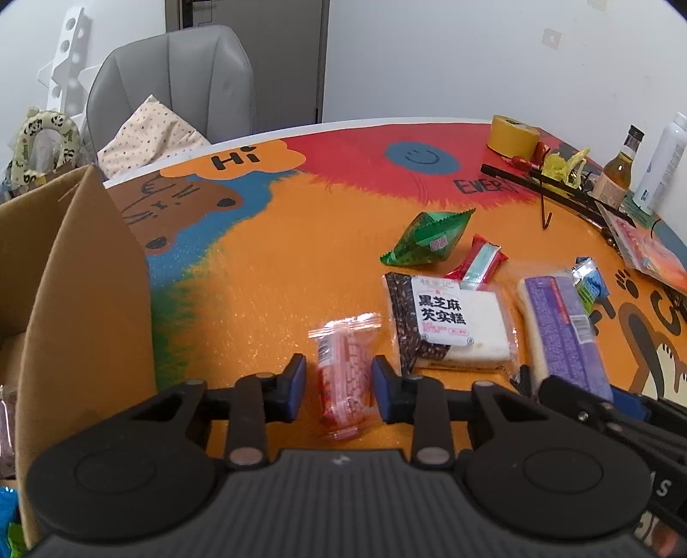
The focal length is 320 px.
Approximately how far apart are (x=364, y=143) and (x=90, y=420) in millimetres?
390

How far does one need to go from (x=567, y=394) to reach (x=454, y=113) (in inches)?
42.02

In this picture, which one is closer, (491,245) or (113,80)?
(491,245)

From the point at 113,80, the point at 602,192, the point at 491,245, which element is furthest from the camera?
the point at 113,80

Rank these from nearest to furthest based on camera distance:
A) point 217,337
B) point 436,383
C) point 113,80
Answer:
point 436,383
point 217,337
point 113,80

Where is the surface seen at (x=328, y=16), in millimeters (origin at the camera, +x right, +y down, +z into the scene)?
(-64, -1512, 1310)

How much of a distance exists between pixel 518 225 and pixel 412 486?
11.89 inches

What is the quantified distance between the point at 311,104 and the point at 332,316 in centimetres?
191.6

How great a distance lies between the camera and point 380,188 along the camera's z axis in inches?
11.79

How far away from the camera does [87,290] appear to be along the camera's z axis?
0.090 m

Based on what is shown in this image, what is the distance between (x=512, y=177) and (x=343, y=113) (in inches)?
58.46

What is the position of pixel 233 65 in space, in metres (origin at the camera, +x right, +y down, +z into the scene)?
(-0.271, -0.565, 0.639)

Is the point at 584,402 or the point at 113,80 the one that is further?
the point at 113,80

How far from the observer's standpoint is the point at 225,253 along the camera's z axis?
0.738ft

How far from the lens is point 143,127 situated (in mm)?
634

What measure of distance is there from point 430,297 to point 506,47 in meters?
0.934

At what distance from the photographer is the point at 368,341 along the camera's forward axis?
0.529ft

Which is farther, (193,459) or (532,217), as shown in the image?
(532,217)

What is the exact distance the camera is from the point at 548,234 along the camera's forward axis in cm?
28.0

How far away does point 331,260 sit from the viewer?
0.227 meters

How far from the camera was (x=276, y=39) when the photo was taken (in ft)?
4.349

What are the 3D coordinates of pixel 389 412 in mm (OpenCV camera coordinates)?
(17, 43, 103)

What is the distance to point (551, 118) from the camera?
2.036ft
